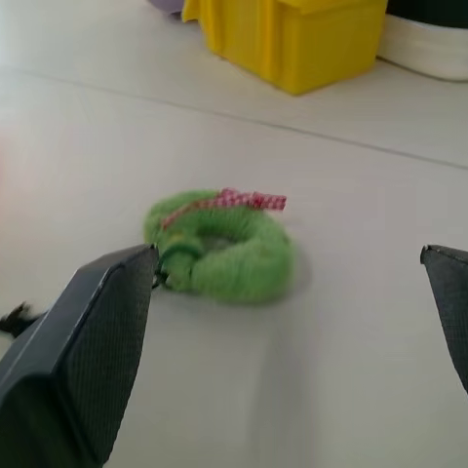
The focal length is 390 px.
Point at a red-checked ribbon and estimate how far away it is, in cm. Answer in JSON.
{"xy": [228, 199], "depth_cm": 19.1}
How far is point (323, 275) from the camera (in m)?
0.181
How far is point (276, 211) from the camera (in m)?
0.215
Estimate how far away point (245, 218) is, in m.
0.189
